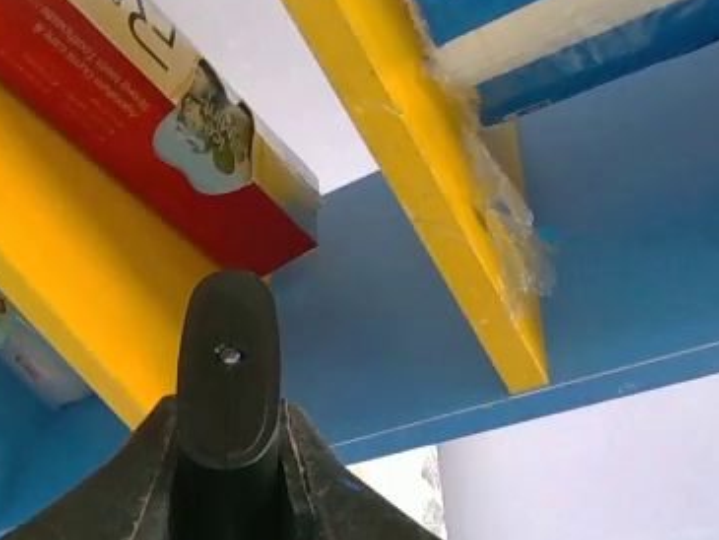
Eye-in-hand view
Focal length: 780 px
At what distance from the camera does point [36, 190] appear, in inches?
Depth: 10.2 in.

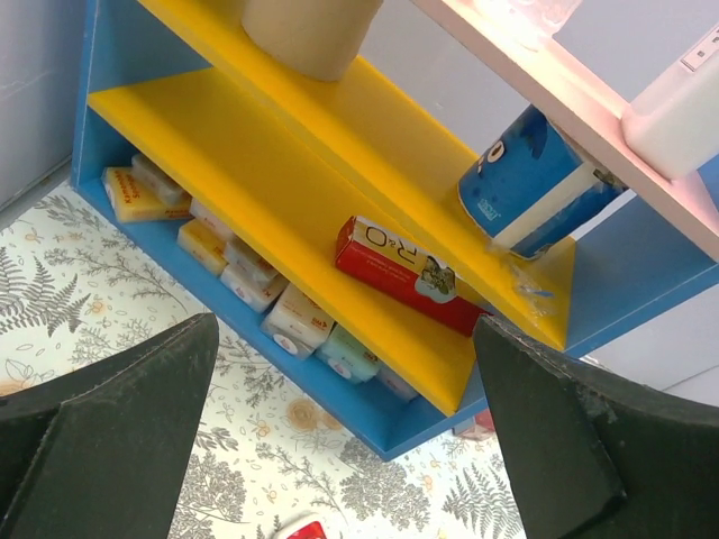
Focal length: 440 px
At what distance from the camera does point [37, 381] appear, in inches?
Depth: 15.6 in.

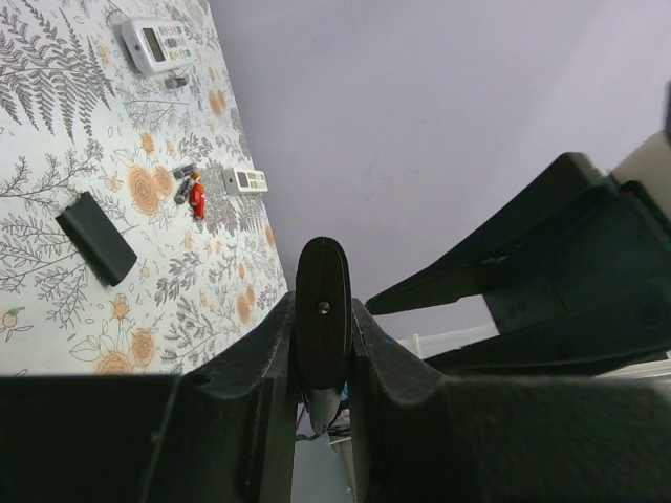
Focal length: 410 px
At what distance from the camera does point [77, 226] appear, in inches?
Depth: 10.8 in.

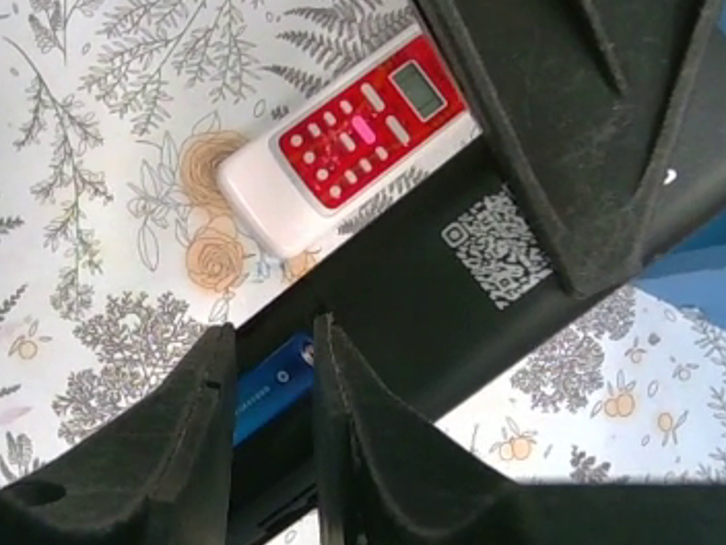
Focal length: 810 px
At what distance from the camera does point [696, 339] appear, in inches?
Depth: 17.0 in.

